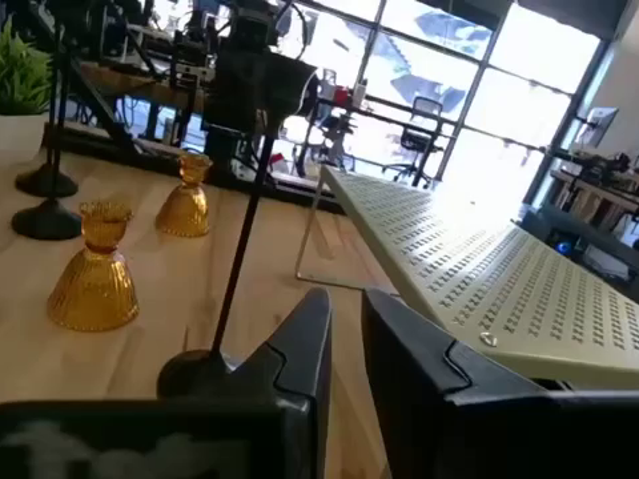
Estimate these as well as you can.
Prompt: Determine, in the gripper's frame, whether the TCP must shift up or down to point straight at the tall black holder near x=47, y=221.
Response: Shift down.

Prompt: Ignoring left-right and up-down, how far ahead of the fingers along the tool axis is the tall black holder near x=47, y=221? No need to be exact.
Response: It's 32 centimeters.

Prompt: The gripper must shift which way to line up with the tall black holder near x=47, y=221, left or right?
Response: I'm going with left.

